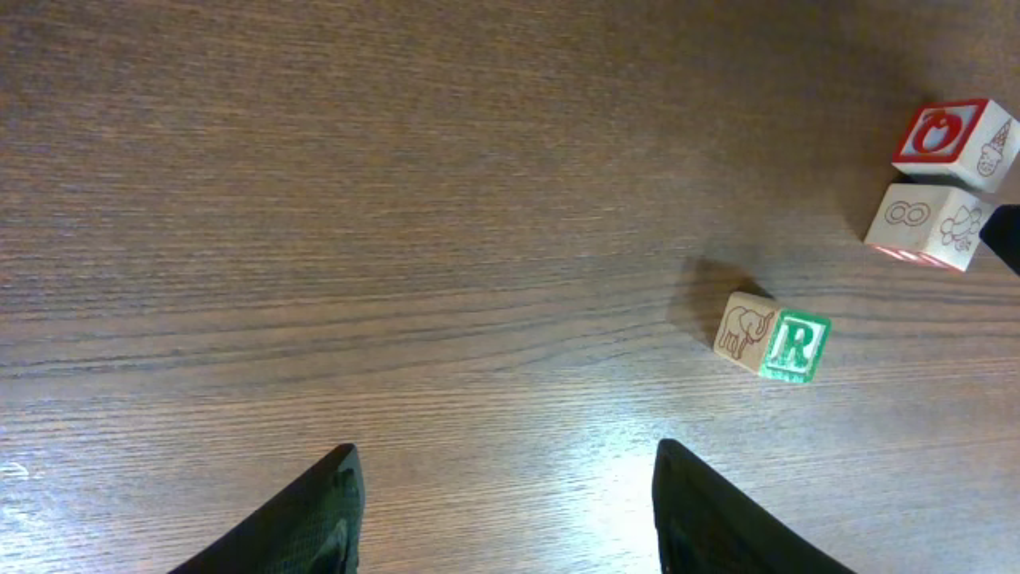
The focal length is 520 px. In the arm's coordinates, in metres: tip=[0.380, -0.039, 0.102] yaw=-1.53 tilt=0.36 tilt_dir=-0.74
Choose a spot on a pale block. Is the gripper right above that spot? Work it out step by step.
Pale block: at (933, 216)
Going straight down, the gripper lands at: (434, 316)
Offset right in the image ≈ 0.215 m
Offset up in the image ≈ 0.039 m
Image right, in the arm's axes = (cos(yaw), sin(yaw)) = (cos(-1.53), sin(-1.53)) = (0.041, -0.999)
Image up, in the arm's axes = (-sin(yaw), cos(yaw)) = (0.999, 0.041)
Move = offset right × image right + offset up × image up = 0.215 × (0.041, -0.999) + 0.039 × (0.999, 0.041) = (0.048, -0.213) m
New position = tip + move = (0.380, -0.039) + (0.048, -0.213) = (0.428, -0.252) m
Distance to move = √(0.048² + (-0.213)²) = 0.218 m
Lined up (within 0.02 m)? 0.218 ≥ 0.02, so no
